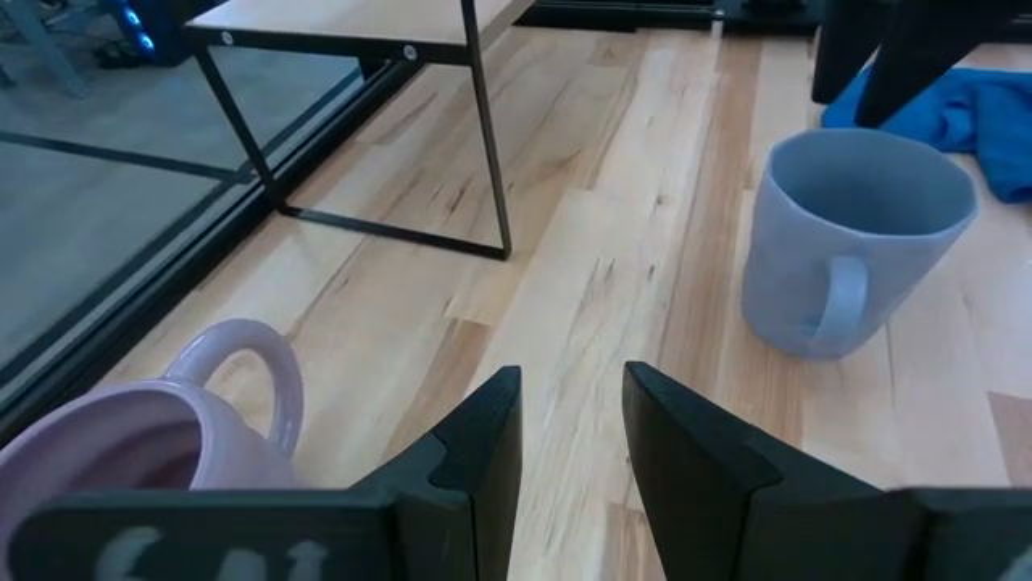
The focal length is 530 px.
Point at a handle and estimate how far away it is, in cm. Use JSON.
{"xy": [847, 271], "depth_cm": 22.2}
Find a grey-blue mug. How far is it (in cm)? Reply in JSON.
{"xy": [865, 210], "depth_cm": 28.3}
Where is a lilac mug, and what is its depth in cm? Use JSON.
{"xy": [149, 434], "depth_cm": 19.5}
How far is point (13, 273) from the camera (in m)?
1.774
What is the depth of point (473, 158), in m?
0.458
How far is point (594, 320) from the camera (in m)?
0.325
